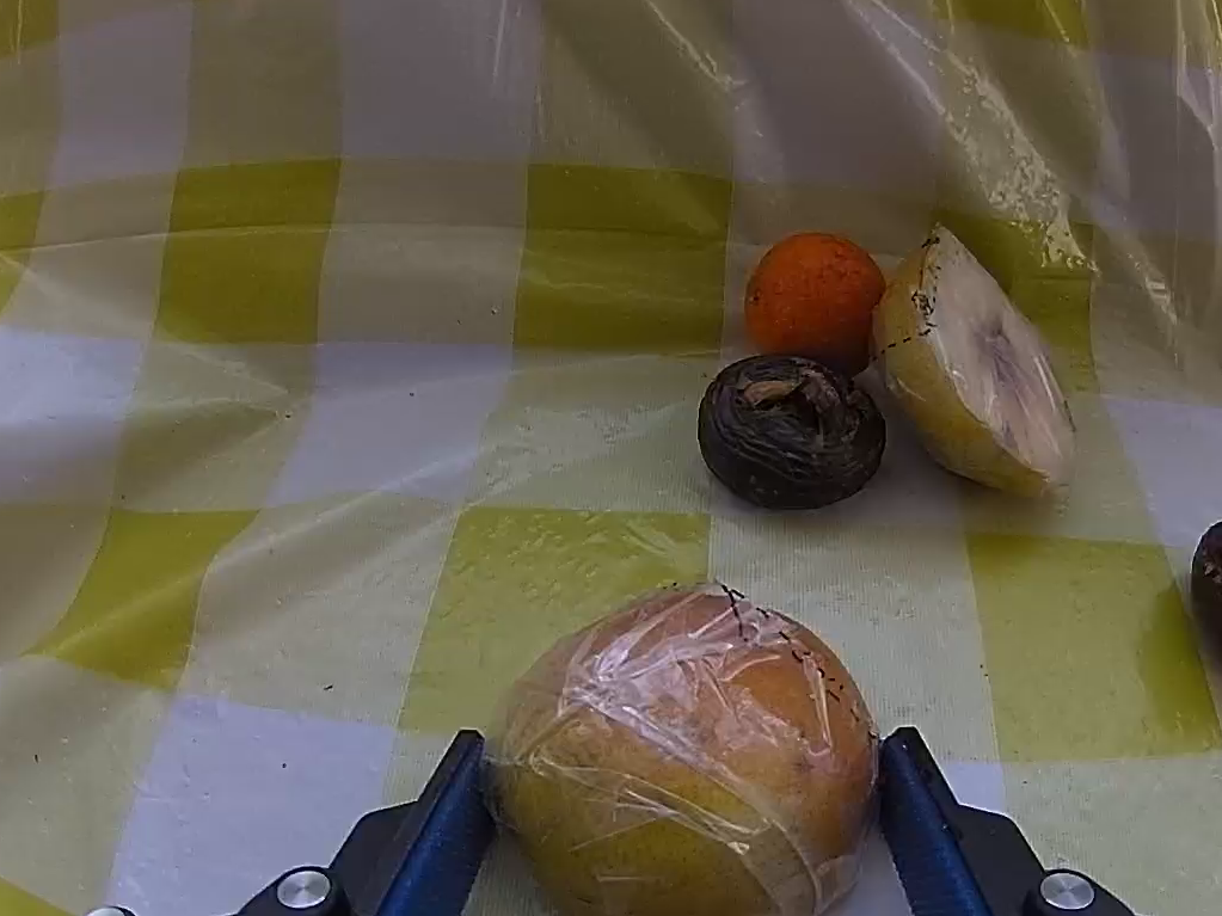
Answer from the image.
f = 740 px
Compute the depth of the dark wrinkled round fruit seen at (790, 430) in camera coordinates. -> 15.2cm
Hey, how wide's the dark wrinkled round fruit seen at (790, 430)? -> 4.1cm
How much distance separates the camera from the orange seen at (816, 290)? -> 16.6cm
Q: distance between the dark wrinkled round fruit seen at (790, 430) and the pale fruit seen at (962, 361)? -> 4.0cm
